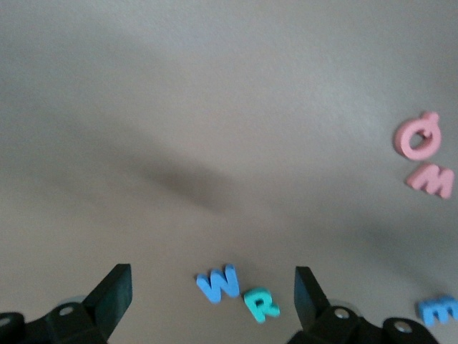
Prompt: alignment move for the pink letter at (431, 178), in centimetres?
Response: 18 cm to the right; 5 cm up

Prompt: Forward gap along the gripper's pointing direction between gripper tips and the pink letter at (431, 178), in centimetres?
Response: 7 cm

